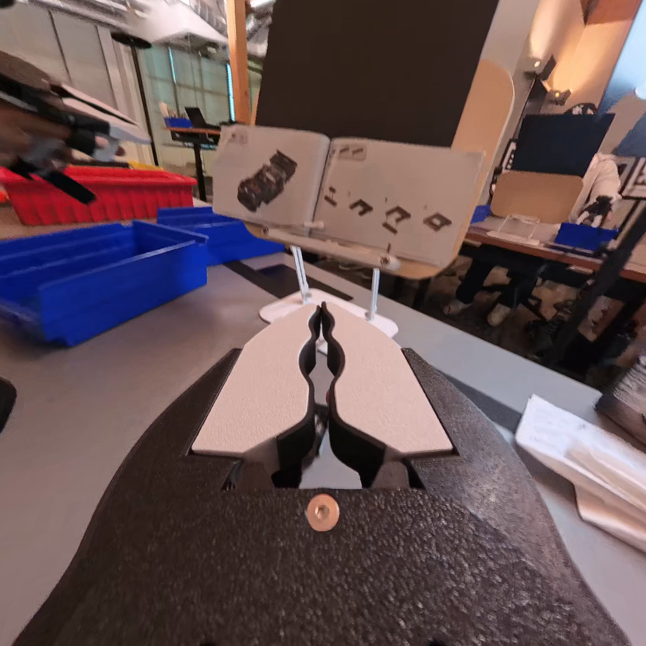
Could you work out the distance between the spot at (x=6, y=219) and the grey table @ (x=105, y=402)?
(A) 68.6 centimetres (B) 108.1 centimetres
(A) 68.6 centimetres

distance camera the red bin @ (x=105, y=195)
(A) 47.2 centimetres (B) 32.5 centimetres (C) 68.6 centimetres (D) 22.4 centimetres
(C) 68.6 centimetres

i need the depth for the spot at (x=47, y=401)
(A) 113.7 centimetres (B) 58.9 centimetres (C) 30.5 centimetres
(C) 30.5 centimetres

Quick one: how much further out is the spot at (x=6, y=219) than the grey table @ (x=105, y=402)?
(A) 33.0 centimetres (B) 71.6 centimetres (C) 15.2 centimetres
(A) 33.0 centimetres

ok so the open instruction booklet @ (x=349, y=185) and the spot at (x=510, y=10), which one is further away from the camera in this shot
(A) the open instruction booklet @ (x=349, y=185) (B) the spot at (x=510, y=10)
(B) the spot at (x=510, y=10)

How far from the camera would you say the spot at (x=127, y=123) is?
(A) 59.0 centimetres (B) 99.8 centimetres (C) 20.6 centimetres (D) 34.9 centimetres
(D) 34.9 centimetres

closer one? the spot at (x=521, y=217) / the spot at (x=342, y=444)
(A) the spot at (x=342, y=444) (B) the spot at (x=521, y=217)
(A) the spot at (x=342, y=444)

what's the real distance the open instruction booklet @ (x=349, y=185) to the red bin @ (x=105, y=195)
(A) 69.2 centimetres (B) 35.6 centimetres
(A) 69.2 centimetres

